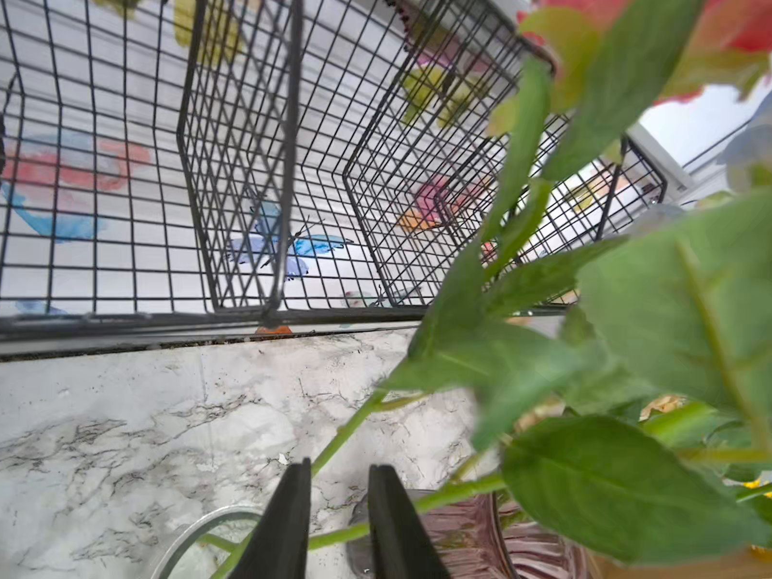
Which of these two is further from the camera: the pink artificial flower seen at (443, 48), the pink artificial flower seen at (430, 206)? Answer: pink artificial flower seen at (430, 206)
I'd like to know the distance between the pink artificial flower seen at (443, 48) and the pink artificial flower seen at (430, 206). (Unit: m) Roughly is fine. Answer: 0.16
